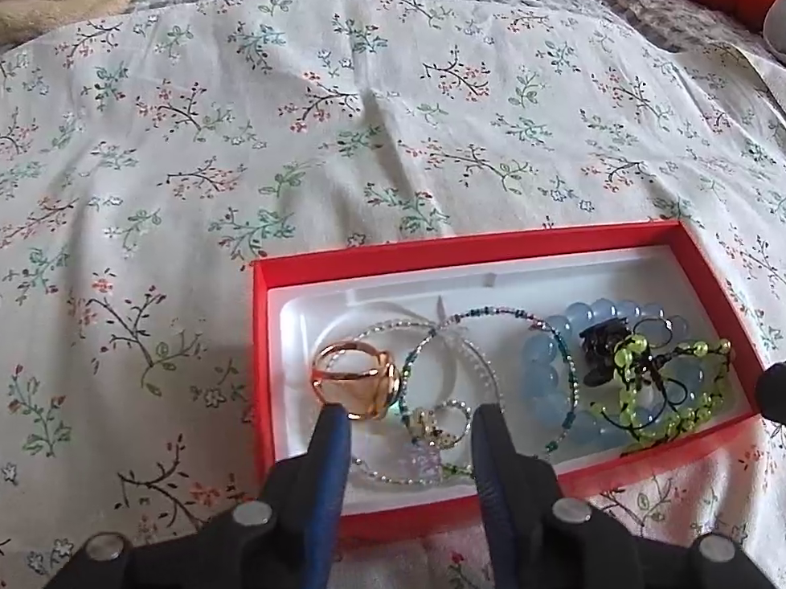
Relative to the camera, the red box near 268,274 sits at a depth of 17 cm.
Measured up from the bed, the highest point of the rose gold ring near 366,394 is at 4 cm.
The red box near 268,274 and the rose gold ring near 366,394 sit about 6 cm from each other.
